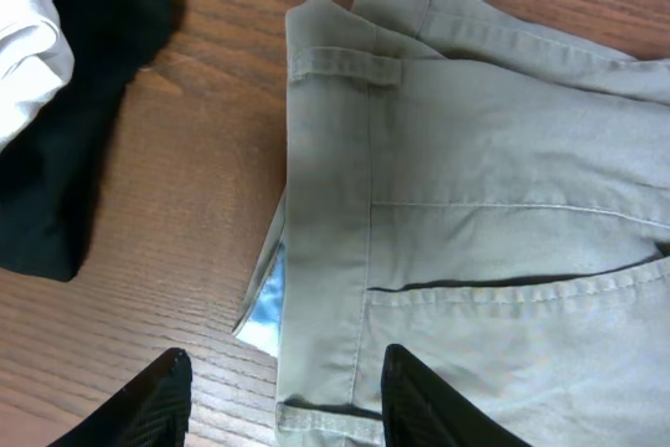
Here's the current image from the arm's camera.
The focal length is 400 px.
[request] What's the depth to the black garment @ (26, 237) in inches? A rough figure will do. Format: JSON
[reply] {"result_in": 7}
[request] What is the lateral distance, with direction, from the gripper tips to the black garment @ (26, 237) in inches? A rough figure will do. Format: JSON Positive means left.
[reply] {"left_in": 4}
